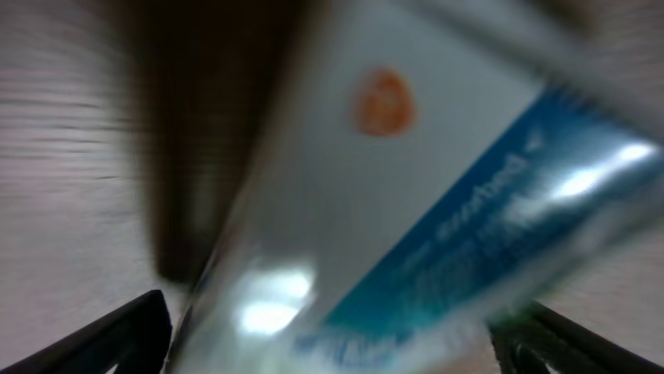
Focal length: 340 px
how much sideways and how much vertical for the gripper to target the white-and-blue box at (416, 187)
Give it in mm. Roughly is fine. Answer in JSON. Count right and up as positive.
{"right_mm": 20, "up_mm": 39}
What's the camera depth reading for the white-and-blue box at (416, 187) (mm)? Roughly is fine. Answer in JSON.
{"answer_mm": 76}
